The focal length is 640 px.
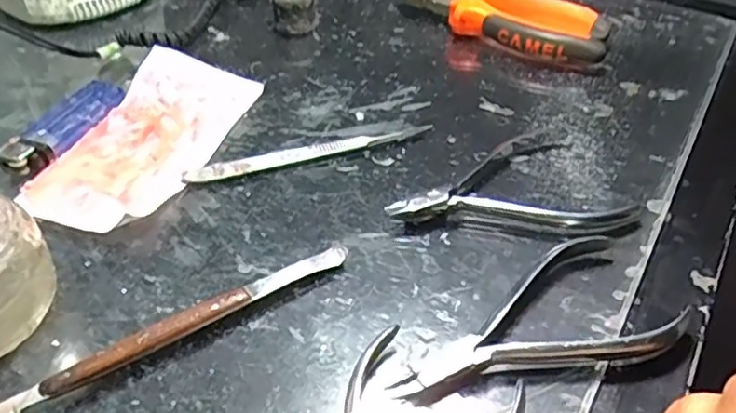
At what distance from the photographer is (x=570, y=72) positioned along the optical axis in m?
0.416

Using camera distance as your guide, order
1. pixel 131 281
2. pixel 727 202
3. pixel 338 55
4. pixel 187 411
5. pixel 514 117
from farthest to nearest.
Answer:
pixel 338 55, pixel 514 117, pixel 727 202, pixel 131 281, pixel 187 411

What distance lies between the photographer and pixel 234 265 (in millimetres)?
294

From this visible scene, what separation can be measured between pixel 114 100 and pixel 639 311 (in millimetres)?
305

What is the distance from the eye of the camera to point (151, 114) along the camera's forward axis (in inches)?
14.73

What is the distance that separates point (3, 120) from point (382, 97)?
22.4 centimetres

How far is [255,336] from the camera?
0.868 feet

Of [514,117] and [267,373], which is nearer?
[267,373]

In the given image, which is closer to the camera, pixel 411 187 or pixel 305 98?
pixel 411 187

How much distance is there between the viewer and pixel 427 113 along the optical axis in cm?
38.2

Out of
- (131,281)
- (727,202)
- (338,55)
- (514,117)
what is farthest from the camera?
(338,55)

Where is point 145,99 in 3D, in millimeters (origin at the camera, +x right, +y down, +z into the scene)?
(-133, -64, 384)

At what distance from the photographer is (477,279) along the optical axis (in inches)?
11.30

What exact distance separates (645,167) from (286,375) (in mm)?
218

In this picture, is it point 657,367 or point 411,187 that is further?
point 411,187

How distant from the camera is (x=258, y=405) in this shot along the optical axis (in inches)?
9.53

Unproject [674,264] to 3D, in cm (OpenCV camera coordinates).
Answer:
(14.2, 2.7, 29.8)

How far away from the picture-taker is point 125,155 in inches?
13.66

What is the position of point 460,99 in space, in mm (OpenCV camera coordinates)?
(57, -66, 394)

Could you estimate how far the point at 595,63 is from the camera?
16.29 inches

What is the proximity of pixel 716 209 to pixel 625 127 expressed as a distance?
7.1cm

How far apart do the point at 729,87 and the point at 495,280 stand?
0.791 feet

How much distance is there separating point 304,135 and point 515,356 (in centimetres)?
18.0
